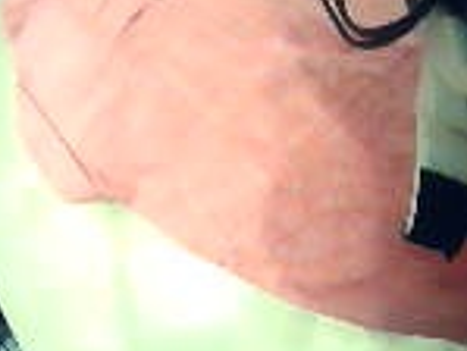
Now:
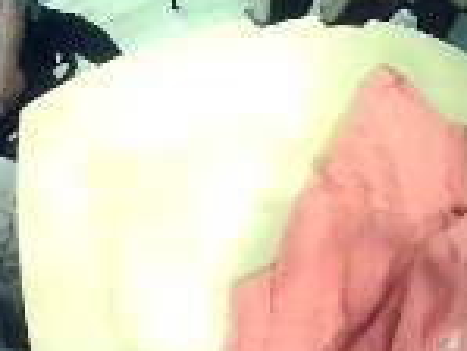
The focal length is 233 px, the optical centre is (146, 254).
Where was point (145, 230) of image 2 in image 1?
out of view
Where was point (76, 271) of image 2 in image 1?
out of view
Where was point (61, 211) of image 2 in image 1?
out of view
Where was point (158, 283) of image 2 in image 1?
[13, 118]
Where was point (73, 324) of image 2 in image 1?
out of view
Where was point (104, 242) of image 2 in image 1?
out of view
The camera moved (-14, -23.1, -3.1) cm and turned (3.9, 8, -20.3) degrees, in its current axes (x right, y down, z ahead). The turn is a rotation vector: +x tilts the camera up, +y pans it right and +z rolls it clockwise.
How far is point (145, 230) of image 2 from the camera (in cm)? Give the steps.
Match in image 1: out of view, so can't triangulate
Depth ≈ 25.9 cm
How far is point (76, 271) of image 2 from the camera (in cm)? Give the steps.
Match in image 1: out of view, so can't triangulate
Depth ≈ 30.0 cm
